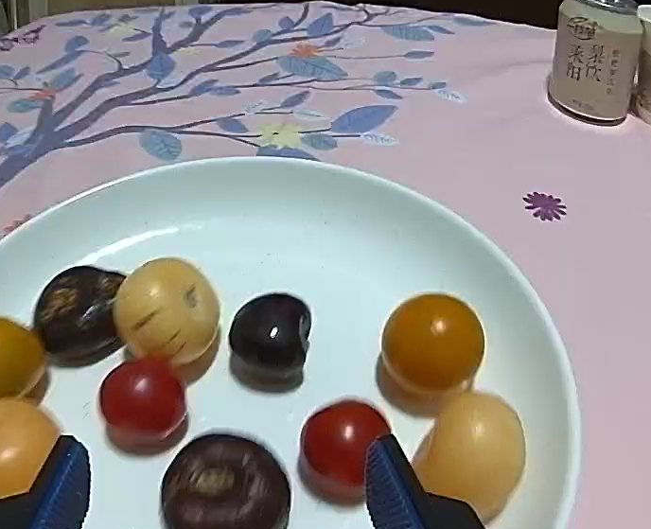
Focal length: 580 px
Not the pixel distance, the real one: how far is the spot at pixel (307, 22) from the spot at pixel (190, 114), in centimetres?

19.6 centimetres.

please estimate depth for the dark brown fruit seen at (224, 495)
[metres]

0.164 metres.

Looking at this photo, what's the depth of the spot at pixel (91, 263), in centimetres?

26.1 centimetres.

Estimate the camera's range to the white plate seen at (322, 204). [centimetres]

27.7 centimetres.

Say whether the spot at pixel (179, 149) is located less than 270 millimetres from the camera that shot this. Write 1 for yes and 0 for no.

0

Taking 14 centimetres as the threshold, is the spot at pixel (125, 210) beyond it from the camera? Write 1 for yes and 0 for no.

1

